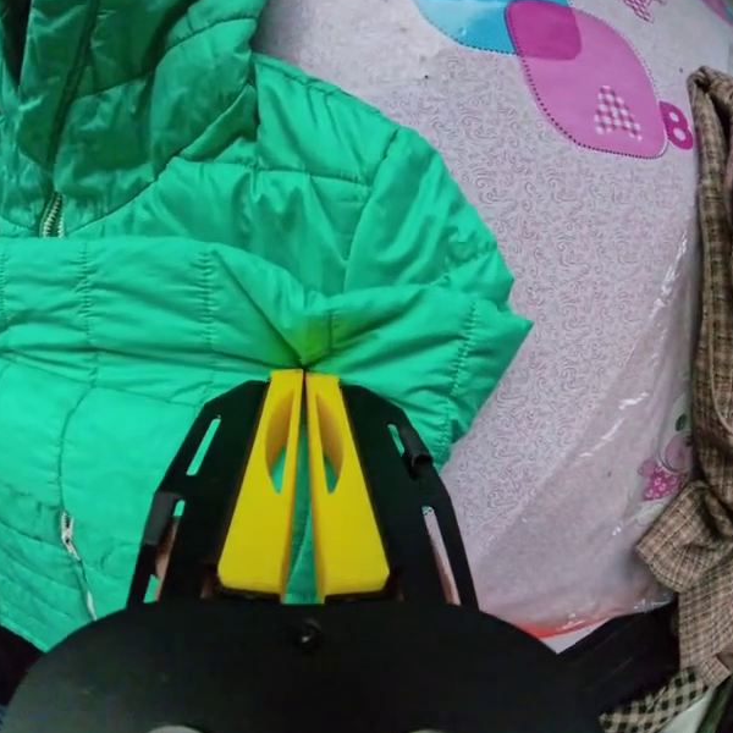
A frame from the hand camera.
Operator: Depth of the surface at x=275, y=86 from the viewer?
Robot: 0.099 meters
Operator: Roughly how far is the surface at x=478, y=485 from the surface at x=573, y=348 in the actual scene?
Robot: 0.089 meters
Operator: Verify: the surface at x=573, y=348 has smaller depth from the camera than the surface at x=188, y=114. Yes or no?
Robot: No
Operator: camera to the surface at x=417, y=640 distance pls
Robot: 0.045 meters
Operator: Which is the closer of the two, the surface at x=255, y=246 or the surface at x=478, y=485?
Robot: The surface at x=255, y=246
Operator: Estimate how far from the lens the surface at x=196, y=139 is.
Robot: 0.107 meters
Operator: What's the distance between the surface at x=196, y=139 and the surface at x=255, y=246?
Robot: 0.053 meters
